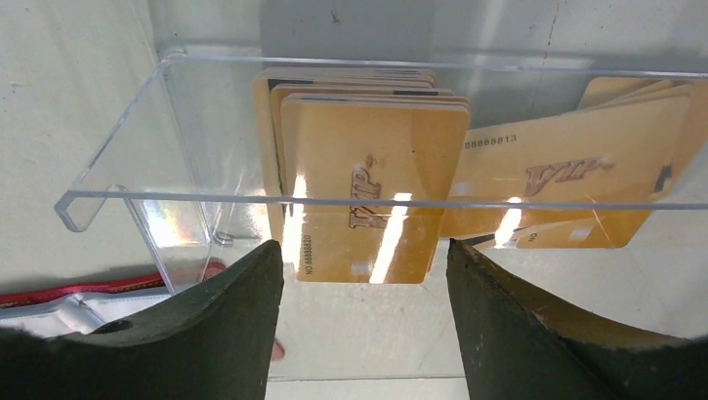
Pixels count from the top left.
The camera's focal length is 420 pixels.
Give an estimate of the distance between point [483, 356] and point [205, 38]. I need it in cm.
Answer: 12 cm
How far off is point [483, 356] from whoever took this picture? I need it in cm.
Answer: 10 cm
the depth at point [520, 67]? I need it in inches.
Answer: 5 in
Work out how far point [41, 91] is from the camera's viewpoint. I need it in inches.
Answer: 5 in
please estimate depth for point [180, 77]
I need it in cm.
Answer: 13 cm
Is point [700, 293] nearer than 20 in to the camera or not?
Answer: yes
